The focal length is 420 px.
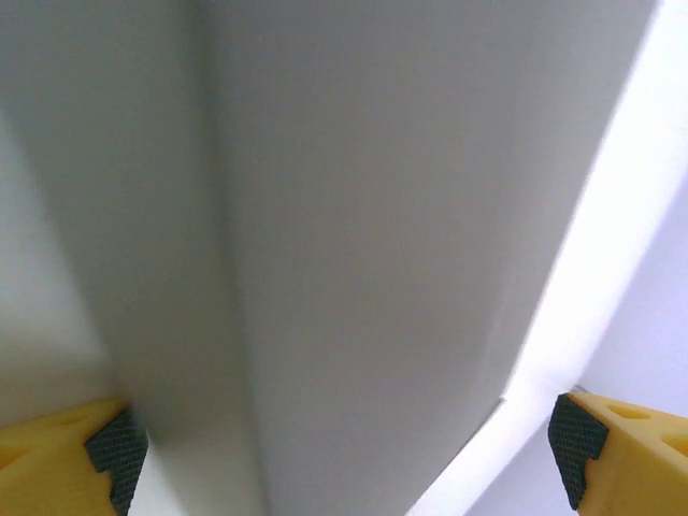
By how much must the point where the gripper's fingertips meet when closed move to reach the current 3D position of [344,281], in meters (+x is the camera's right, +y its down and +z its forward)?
(-0.002, -0.028, 0.035)

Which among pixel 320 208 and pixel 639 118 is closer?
pixel 320 208

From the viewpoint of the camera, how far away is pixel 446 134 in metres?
0.131

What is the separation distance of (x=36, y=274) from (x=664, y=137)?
15.53 inches

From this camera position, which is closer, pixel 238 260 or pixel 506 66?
pixel 238 260

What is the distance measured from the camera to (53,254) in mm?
70

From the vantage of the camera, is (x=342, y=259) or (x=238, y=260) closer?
(x=238, y=260)

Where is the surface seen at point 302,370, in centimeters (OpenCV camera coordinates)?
(-1.4, 3.6, 13.4)

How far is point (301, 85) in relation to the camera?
88mm

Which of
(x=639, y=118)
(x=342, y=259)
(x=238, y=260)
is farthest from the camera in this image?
(x=639, y=118)

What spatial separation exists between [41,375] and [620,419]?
10.7 centimetres

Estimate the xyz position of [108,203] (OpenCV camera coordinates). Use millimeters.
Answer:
(-41, -9, 72)

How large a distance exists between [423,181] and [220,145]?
0.233 feet

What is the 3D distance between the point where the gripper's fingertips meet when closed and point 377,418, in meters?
0.112

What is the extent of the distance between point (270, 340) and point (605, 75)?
19.1 centimetres

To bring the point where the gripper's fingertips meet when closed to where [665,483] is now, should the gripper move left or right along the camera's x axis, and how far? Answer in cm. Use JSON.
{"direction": "right", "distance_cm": 4.7}

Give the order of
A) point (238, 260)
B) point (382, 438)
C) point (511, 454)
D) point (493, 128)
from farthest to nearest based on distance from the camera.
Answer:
point (511, 454), point (382, 438), point (493, 128), point (238, 260)

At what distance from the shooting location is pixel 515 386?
14.81 inches

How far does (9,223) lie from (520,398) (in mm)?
440

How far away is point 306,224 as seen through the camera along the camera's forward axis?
0.352ft

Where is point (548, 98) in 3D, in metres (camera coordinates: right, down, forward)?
(0.080, -0.063, 0.164)

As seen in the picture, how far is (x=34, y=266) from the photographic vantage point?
0.226 feet

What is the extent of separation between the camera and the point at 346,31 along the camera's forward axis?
0.294ft

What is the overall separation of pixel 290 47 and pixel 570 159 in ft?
0.582

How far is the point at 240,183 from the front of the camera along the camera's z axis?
8.8 centimetres

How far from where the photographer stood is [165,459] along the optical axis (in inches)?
4.33

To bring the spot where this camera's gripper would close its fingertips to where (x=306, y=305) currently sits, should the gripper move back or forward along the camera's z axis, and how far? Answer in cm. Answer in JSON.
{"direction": "forward", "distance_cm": 2.8}
